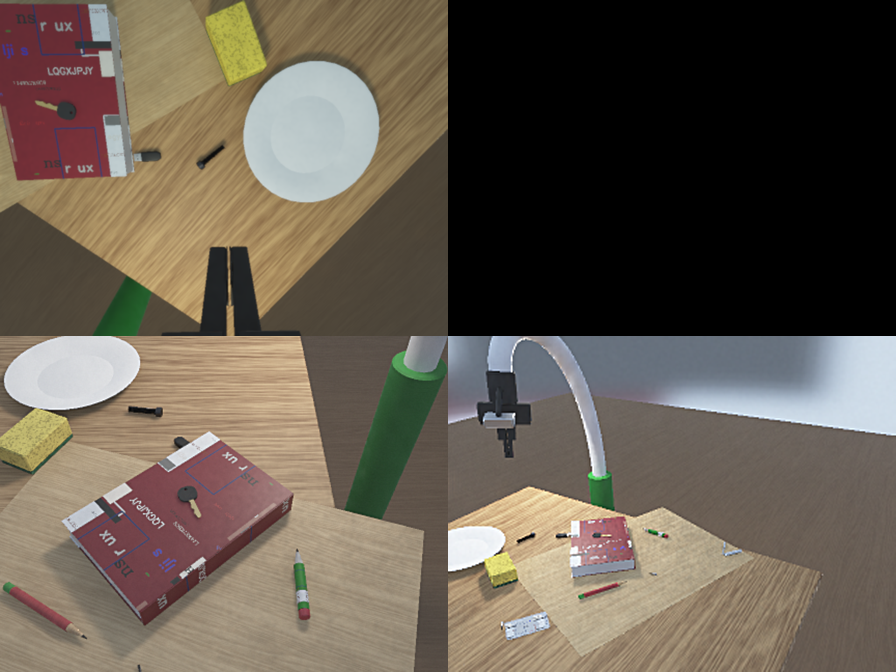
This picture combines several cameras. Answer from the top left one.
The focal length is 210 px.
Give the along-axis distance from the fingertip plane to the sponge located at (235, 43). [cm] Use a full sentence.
The remaining forward travel before the fingers are even with the sponge located at (235, 43) is 21.8 cm.
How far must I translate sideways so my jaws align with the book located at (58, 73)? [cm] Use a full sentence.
To be in line with the book located at (58, 73), the fingertips should slide 23.0 cm left.
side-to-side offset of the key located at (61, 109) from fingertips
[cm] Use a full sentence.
With respect to the gripper tips, the lateral displacement of the key located at (61, 109) is 23.0 cm left.
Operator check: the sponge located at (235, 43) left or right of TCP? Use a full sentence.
To grasp the sponge located at (235, 43), the jaws have to slide right.
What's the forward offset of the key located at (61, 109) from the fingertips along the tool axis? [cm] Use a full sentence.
The along-axis distance from the fingertips to the key located at (61, 109) works out to 19.5 cm.
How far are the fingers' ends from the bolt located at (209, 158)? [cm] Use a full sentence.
The bolt located at (209, 158) is located 23.4 cm from the end effector's fingertips.
